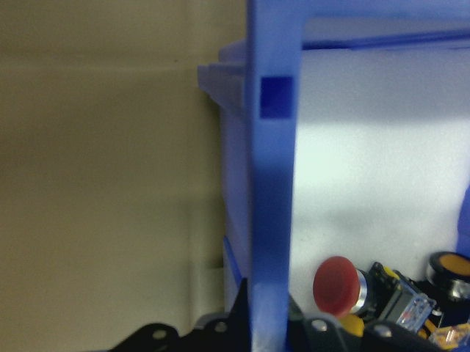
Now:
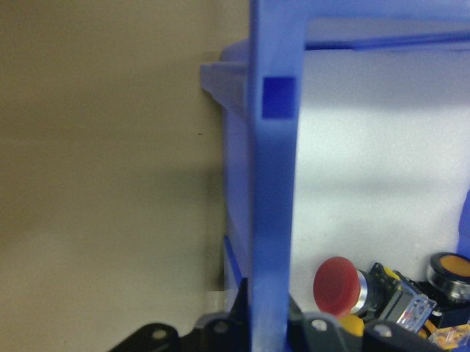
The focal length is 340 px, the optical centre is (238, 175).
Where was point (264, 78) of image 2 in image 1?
moved
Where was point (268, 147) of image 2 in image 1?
moved
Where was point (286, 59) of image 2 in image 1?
moved
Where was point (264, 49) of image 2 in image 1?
moved
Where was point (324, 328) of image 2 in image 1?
on the gripper
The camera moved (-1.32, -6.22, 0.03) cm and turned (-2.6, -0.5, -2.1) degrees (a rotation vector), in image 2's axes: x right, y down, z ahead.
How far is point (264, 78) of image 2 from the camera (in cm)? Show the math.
Match in image 1: it moved, so can't triangulate
Depth by eye ≈ 8.9 cm
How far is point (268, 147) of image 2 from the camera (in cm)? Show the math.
Match in image 1: it moved, so can't triangulate
Depth by eye ≈ 9.4 cm
